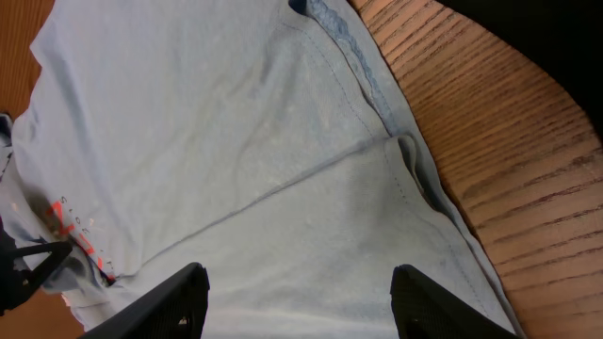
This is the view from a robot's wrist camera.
Forward gap along the approach axis between gripper tips and the black garment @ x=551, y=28? Answer in cm.

5.3 centimeters

You're looking through the wrist camera. How would you move to aim straight at the black garment? Answer in cm.

9.4 centimeters right / 7.2 centimeters up

